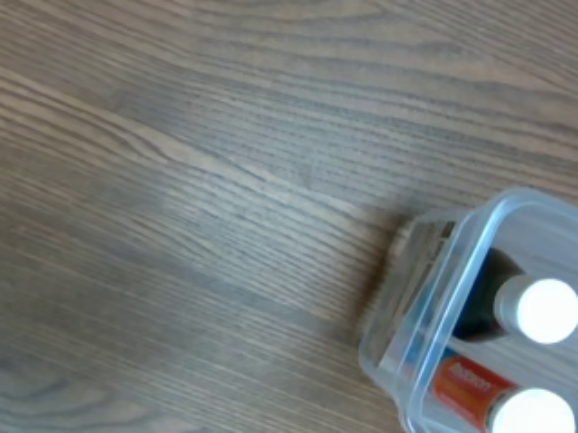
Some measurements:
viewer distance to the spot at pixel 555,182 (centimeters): 41.7
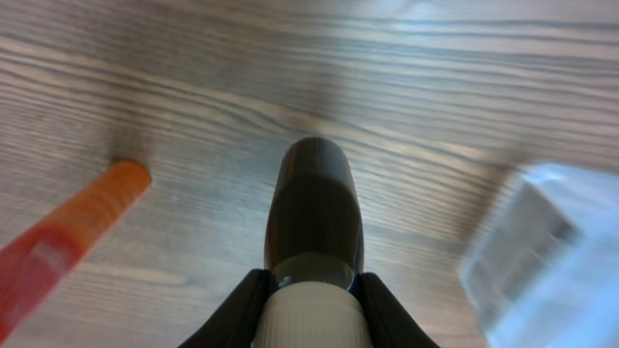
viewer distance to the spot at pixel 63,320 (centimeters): 29.0
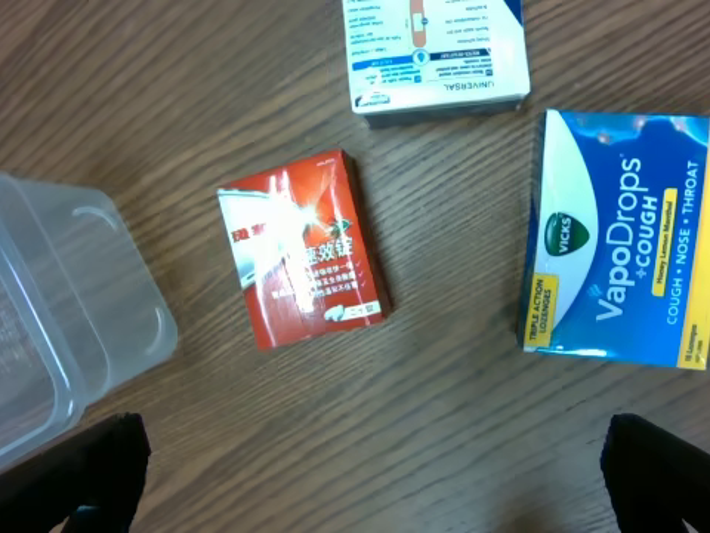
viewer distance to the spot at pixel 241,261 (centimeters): 24.6
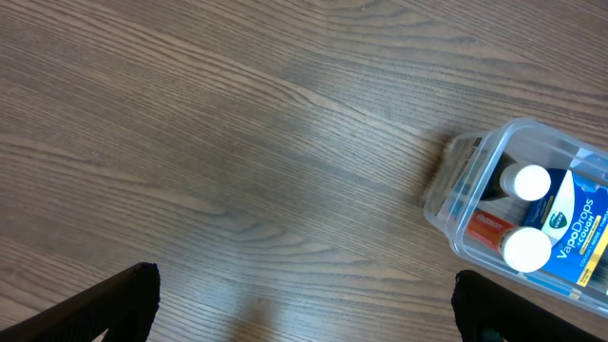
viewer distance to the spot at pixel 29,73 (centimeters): 33.7
